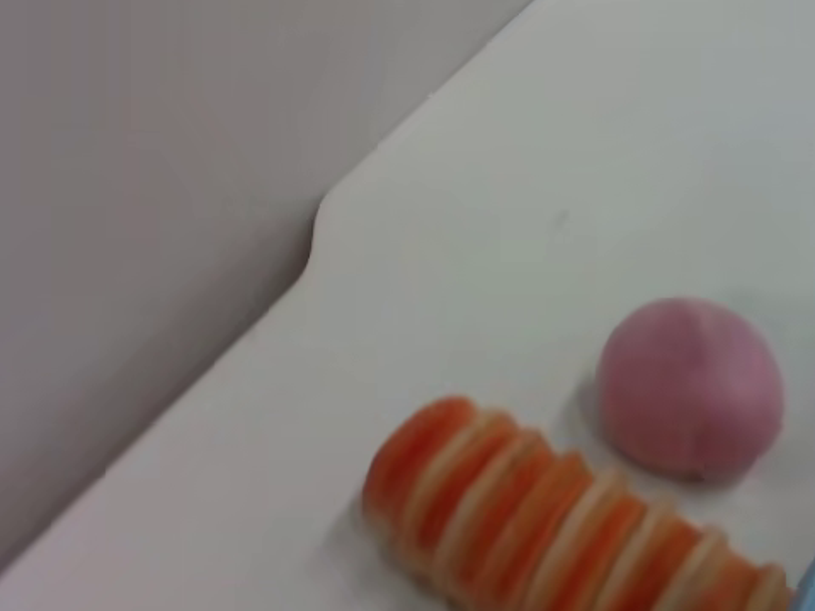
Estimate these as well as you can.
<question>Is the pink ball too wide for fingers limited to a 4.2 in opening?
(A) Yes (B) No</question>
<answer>(B)</answer>
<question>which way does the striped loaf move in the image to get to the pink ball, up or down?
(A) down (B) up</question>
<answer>(B)</answer>
